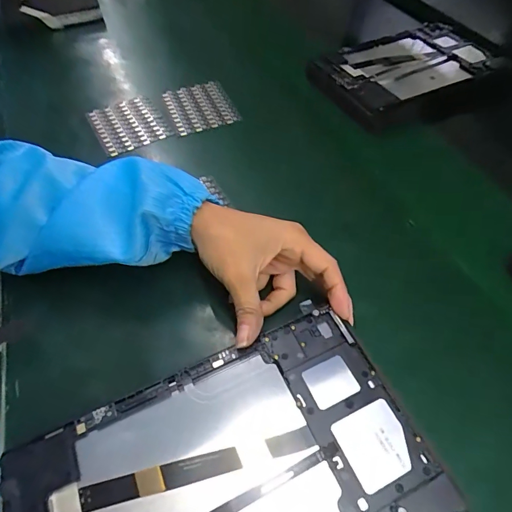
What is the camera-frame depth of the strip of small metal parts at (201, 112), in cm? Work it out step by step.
Opposite edges: (169, 116), (230, 100)
Physical size across the view ≈ 8.4 cm
Size in pixels = √((230 − 169)² + (116 − 100)²) = 63 px
Focal length ≈ 380 px
Distance = focal length × physical size / size in pixels = 380 × 8.4 / 63 = 50.7 cm
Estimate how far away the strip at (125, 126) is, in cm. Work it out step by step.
Opposite edges: (96, 136), (161, 113)
Physical size across the view ≈ 8.8 cm
Size in pixels = √((161 − 96)² + (136 − 113)²) = 69 px
Distance = focal length × physical size / size in pixels = 380 × 8.8 / 69 = 48.5 cm
